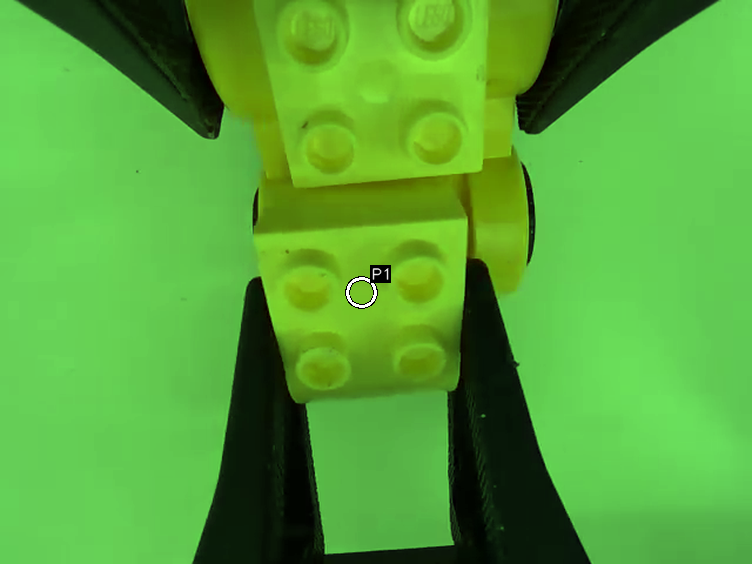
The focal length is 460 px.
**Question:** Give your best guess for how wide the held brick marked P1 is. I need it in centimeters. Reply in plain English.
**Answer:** Somewhere near 3.4 cm.

